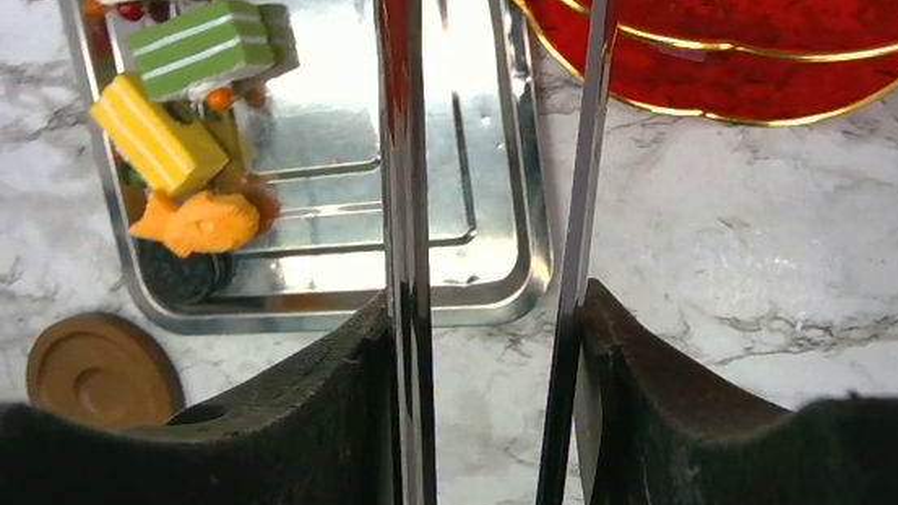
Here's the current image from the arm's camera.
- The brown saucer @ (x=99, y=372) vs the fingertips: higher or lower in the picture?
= lower
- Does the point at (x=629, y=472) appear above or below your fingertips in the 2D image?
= below
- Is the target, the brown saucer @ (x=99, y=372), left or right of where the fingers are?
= left
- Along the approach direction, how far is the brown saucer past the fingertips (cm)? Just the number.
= 9.9
